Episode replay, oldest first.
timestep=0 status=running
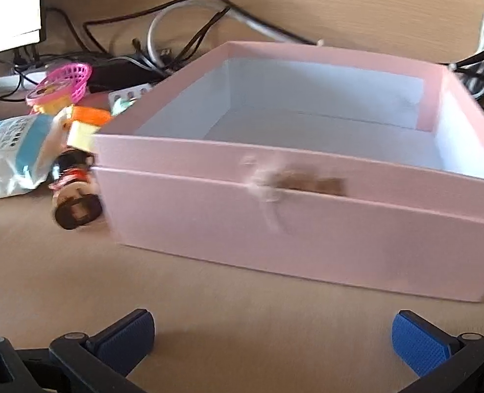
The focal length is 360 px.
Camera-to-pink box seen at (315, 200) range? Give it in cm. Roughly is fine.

15 centimeters

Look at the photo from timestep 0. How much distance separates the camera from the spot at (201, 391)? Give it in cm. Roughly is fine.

13 centimeters

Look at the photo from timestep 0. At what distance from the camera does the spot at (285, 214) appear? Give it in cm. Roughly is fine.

15 centimeters

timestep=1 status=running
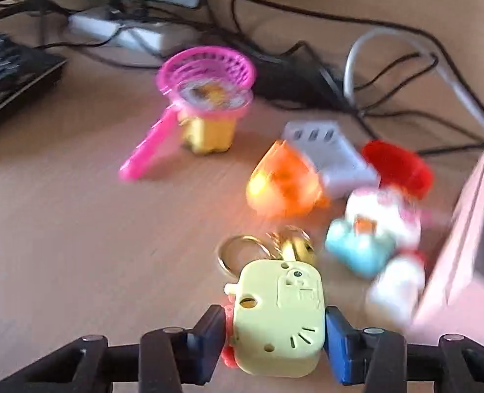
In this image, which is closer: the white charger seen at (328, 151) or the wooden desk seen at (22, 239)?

the wooden desk

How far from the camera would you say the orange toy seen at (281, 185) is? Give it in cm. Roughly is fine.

21 centimeters

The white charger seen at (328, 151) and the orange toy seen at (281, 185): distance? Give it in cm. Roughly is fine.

8 centimeters

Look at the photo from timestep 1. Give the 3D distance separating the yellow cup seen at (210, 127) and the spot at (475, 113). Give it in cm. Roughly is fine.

25 centimeters

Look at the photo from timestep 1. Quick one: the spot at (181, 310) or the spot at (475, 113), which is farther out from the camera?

the spot at (475, 113)

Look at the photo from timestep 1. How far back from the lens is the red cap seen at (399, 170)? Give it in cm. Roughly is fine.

28 centimeters

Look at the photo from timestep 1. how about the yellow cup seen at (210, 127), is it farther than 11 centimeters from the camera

yes

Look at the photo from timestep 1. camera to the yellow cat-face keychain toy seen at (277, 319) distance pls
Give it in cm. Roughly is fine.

12 centimeters

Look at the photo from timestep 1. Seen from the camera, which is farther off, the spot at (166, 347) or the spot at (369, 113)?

the spot at (369, 113)

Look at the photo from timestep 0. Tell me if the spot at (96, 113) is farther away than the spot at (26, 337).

yes

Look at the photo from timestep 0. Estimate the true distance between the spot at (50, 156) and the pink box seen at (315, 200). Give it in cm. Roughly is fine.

20 centimeters

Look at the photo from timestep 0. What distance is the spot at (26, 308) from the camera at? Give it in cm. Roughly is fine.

16 centimeters

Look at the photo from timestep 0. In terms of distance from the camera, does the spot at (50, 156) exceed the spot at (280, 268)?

yes

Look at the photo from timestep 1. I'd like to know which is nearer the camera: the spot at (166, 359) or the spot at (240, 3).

the spot at (166, 359)

